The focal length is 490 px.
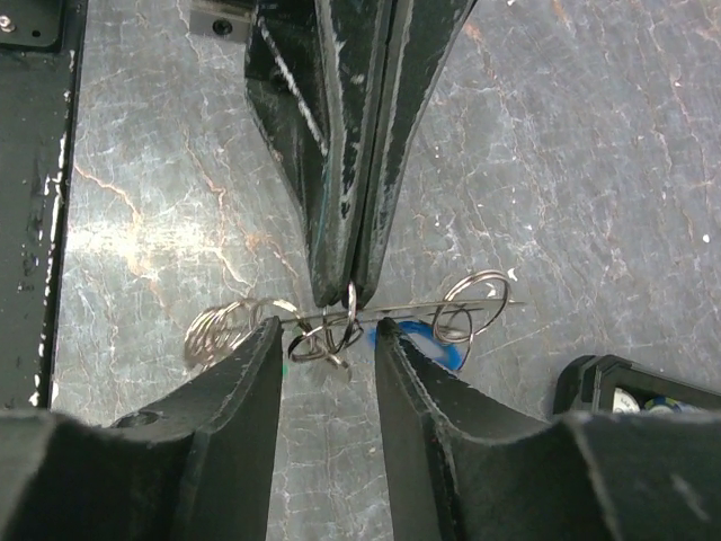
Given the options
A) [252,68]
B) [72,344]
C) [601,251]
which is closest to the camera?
[252,68]

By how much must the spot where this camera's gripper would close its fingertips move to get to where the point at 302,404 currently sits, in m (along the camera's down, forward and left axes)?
(0.081, 0.207, 0.033)

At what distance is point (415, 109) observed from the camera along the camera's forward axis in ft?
0.363

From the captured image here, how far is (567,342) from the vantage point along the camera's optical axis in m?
0.413

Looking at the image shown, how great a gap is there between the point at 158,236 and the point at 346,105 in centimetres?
29.2

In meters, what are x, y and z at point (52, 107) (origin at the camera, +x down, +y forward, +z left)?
(-0.124, 0.357, 0.235)

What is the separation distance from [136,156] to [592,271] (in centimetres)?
38.8

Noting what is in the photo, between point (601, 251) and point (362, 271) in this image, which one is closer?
point (362, 271)

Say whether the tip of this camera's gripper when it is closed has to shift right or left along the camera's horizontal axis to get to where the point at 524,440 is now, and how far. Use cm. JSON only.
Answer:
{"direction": "right", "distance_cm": 2.4}

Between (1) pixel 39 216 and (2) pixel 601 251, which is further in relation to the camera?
(2) pixel 601 251

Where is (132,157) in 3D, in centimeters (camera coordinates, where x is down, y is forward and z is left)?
(-8.7, 36.4, 17.6)

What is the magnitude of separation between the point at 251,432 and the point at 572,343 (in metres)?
0.377

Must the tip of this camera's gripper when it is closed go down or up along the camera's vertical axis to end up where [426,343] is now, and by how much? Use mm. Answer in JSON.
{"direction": "down", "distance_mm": 39}

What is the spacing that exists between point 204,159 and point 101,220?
89 mm

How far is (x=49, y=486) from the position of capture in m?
0.033

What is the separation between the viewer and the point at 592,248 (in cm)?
43.7

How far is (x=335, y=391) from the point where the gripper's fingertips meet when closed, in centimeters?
22.6

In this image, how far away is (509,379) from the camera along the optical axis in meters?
0.395

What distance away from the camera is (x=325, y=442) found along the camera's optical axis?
0.354m

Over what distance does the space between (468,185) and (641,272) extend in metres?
0.175

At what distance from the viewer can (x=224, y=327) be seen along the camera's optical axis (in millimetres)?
347

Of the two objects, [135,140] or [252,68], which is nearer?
[252,68]

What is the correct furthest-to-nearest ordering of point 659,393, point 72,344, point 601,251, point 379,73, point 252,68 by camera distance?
point 601,251
point 659,393
point 72,344
point 252,68
point 379,73

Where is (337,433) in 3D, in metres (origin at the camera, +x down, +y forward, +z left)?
(0.120, 0.357, 0.017)

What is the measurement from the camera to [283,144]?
0.465ft

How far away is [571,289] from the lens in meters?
0.424

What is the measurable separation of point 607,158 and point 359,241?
42.4 centimetres
